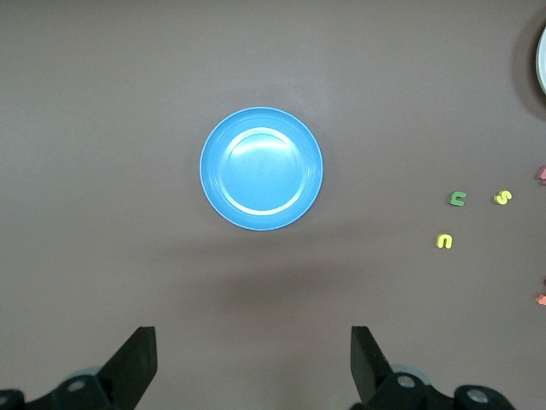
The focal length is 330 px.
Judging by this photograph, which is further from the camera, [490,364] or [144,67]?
[490,364]

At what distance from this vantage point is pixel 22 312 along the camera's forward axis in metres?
0.579

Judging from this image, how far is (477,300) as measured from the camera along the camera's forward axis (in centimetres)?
59.1

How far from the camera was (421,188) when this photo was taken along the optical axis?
562 mm

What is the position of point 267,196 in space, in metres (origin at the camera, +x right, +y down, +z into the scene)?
(-0.014, -0.020, 0.553)

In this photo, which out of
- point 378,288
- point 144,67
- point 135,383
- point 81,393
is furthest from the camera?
point 378,288

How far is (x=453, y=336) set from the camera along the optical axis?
0.599 metres

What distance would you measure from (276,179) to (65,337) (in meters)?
0.472

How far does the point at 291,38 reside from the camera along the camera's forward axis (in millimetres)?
526

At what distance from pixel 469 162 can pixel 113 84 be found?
606mm

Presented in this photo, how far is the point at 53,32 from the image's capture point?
520 millimetres

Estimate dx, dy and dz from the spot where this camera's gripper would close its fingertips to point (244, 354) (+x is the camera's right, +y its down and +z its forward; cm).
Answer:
(-4.6, 20.2, 43.3)

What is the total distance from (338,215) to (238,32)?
34.0cm

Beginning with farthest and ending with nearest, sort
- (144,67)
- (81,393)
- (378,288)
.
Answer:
1. (378,288)
2. (144,67)
3. (81,393)

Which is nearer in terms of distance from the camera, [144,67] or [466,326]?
[144,67]

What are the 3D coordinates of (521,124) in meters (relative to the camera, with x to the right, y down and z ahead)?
(0.414, -0.142, 0.551)

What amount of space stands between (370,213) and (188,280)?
1.102 ft

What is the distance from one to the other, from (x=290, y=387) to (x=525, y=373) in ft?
1.439

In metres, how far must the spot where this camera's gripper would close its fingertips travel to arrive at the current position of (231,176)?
0.405

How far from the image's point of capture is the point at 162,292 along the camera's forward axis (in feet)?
1.899

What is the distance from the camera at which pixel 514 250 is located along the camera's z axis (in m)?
0.580

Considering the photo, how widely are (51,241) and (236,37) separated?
0.463m

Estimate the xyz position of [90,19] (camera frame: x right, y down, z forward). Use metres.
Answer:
(-0.293, -0.299, 0.518)

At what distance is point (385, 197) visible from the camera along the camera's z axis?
0.563 m

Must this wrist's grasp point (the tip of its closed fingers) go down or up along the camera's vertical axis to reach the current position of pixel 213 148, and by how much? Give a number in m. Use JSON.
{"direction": "up", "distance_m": 0.160}

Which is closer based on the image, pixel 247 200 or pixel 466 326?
pixel 247 200

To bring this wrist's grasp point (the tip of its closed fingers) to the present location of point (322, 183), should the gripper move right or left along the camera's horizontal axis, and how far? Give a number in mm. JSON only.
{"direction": "right", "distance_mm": 90}
